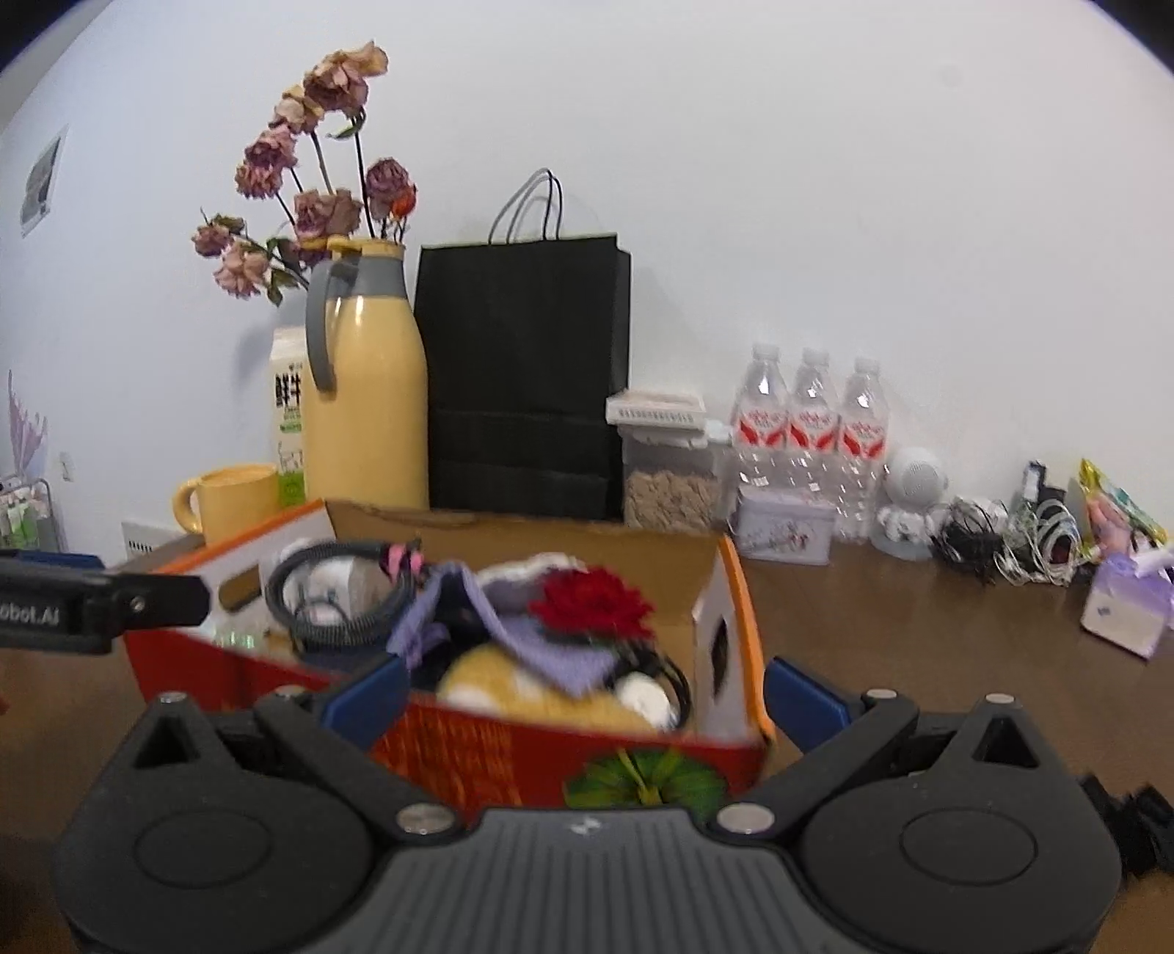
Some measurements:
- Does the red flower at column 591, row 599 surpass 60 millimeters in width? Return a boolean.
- False
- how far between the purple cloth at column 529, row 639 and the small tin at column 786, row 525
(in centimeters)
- Around 37.9 centimeters
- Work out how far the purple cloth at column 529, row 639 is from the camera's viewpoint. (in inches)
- Around 9.4 inches
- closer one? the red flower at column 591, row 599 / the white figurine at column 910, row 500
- The red flower
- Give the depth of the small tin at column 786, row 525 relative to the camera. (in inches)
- Around 21.1 inches
